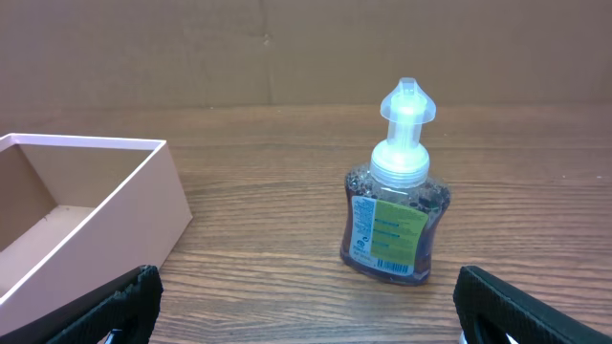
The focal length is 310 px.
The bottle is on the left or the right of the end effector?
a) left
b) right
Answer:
b) right
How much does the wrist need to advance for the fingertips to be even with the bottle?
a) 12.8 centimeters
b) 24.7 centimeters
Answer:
a) 12.8 centimeters
